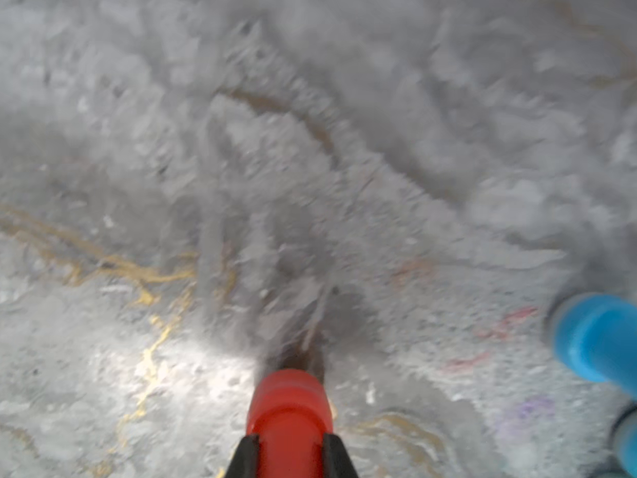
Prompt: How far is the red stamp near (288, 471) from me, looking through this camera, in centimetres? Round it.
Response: Close to 8 cm.

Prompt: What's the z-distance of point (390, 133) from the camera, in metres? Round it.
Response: 0.11 m from the camera.

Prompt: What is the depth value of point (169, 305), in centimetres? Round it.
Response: It's roughly 11 cm from the lens.

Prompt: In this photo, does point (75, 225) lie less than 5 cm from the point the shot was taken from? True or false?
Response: False.

